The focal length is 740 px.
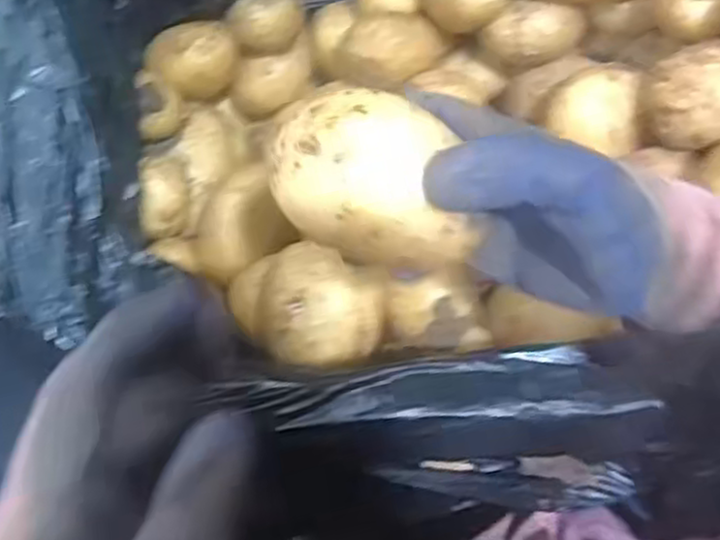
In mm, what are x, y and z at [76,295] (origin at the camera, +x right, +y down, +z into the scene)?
(-139, 10, 366)

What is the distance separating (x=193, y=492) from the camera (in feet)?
0.732

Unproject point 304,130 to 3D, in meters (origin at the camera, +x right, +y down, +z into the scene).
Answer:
(-0.022, -0.057, 0.290)

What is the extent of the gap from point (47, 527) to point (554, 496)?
0.989ft

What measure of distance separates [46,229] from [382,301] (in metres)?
0.198

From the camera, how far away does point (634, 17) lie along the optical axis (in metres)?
0.539

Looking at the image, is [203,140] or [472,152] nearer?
[472,152]

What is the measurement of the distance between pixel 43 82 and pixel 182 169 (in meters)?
0.179

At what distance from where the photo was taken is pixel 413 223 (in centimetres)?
29.1

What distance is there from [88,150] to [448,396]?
0.727 ft

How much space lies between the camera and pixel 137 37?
530 mm

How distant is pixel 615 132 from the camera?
0.526 m

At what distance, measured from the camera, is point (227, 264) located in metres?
0.530

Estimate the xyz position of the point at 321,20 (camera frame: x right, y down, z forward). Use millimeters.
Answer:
(-32, -205, 583)

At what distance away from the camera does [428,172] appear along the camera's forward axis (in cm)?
28.2

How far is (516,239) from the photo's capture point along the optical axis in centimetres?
33.1

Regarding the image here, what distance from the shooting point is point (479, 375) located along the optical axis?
1.229 feet

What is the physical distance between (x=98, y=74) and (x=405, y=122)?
0.729 feet

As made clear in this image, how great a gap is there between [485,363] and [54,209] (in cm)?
22.8
